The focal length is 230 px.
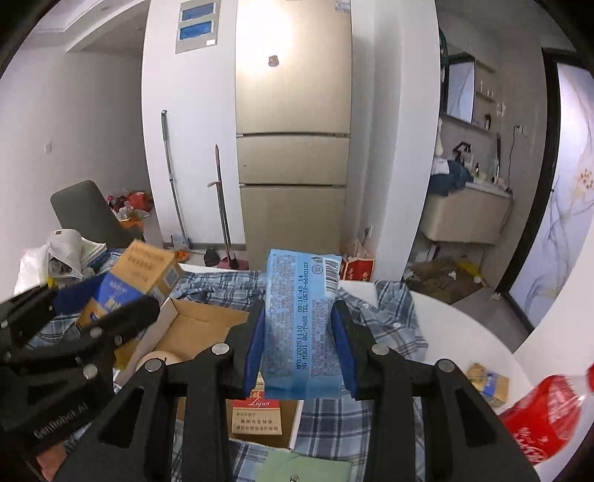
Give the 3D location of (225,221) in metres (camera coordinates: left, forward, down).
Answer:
(0.442, 1.364, -0.160)

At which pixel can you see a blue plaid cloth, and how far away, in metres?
[389,315], 0.339 metres

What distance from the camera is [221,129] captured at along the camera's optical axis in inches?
52.98

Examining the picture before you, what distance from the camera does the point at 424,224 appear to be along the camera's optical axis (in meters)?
1.298

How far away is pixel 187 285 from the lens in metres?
0.403

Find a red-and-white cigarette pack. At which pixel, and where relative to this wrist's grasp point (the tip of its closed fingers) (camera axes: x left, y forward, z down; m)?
(260, 415), offset (0.042, 0.073, 0.151)

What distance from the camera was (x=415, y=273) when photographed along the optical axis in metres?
1.620

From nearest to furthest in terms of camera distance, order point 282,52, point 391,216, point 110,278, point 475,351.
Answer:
point 110,278 → point 475,351 → point 282,52 → point 391,216

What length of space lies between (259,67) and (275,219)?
2.476 feet

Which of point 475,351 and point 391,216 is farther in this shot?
point 391,216

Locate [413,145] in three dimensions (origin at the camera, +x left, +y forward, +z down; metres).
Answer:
(-0.601, 0.980, -0.527)

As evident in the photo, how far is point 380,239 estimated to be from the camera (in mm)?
1293

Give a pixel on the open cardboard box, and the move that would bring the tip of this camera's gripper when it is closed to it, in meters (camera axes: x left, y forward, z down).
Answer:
[200,326], offset (0.157, 0.204, 0.092)

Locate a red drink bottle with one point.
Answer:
(545,419)

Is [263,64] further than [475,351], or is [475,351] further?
[263,64]

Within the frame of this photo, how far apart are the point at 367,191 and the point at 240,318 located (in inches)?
55.26

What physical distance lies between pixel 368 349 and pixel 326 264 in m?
0.054

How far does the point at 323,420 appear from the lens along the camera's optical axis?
218 mm

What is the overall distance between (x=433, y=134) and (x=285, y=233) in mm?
971

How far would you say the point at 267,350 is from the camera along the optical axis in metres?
0.104

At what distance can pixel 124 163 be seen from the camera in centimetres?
229.5

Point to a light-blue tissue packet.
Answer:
[302,322]
